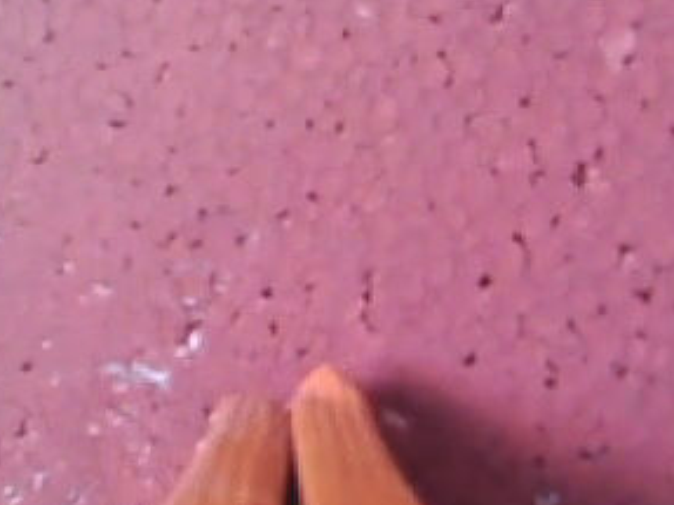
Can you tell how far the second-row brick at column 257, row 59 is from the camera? around 130 mm
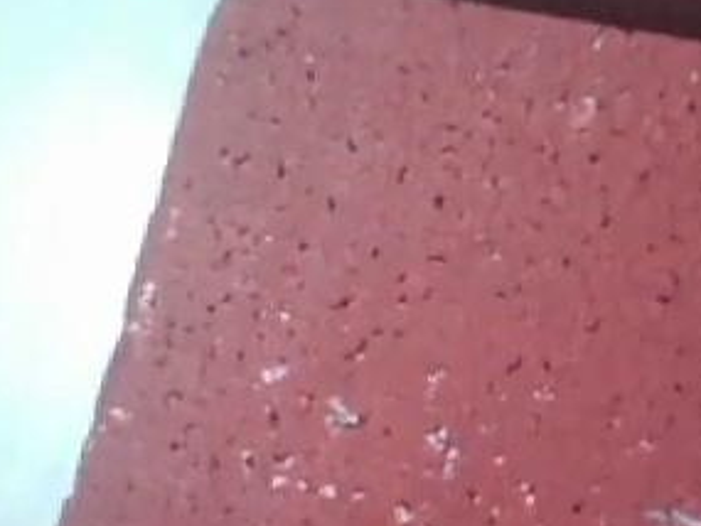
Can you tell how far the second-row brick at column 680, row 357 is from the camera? around 160 mm
